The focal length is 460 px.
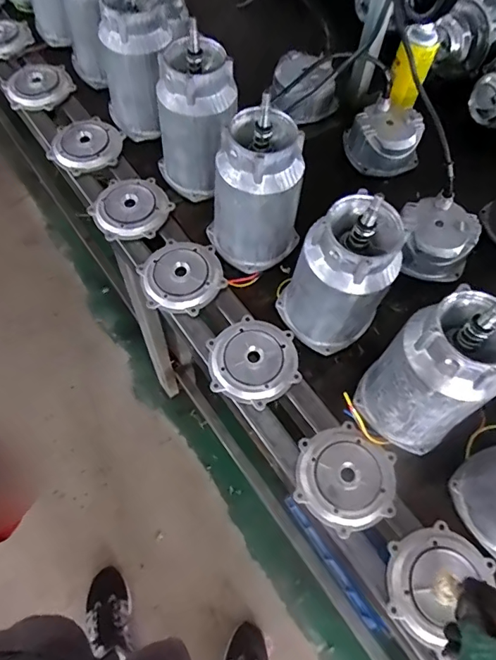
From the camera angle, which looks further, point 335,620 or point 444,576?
point 335,620

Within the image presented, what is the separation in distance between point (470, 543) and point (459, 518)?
30 mm

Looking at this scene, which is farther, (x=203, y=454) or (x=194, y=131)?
(x=203, y=454)

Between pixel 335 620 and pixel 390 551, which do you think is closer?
pixel 390 551

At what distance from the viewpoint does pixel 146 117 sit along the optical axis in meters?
0.834

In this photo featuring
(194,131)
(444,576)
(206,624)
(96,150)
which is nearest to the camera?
(444,576)

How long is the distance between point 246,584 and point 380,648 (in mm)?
370

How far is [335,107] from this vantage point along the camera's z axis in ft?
3.028

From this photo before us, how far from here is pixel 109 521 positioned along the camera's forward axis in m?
1.311

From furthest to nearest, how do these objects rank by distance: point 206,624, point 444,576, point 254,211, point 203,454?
point 203,454 → point 206,624 → point 254,211 → point 444,576

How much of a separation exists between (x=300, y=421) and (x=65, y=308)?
132.8 cm

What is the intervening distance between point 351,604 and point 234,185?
112.8 cm

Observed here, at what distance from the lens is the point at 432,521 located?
1.950ft

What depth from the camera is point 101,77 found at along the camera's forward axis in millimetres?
923

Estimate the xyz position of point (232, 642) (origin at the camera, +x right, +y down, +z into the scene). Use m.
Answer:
(-0.040, 0.796, 1.175)

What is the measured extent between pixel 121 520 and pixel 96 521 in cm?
7.0

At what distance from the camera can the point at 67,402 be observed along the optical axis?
145.9 centimetres

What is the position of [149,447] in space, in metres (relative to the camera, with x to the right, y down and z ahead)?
(-0.302, 0.360, 1.420)

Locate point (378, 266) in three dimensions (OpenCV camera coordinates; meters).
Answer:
(0.148, -0.072, 0.523)

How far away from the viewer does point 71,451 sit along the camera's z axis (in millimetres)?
1392

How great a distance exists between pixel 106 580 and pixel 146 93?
116.2cm

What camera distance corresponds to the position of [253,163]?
0.580 meters

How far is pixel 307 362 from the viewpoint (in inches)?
26.69
